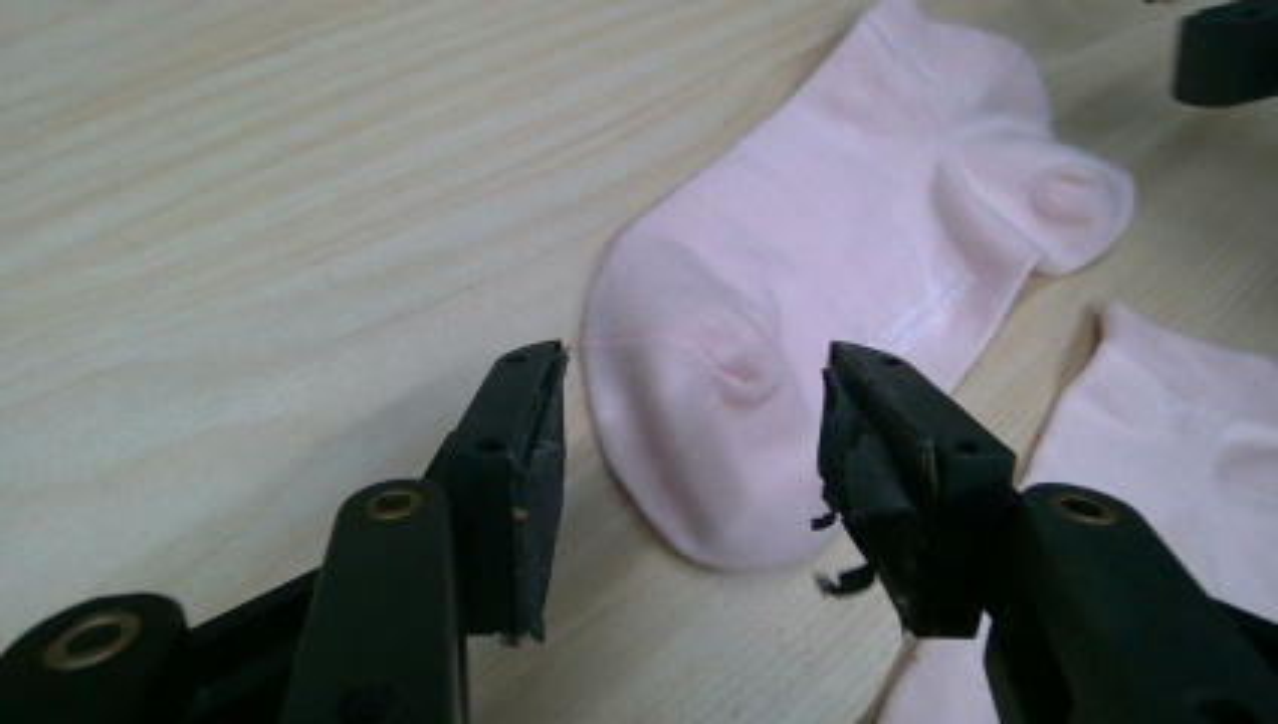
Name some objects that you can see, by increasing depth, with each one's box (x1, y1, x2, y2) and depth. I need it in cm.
- pink sock: [883, 305, 1278, 724]; 17.5 cm
- pink sock: [582, 0, 1133, 570]; 18.3 cm

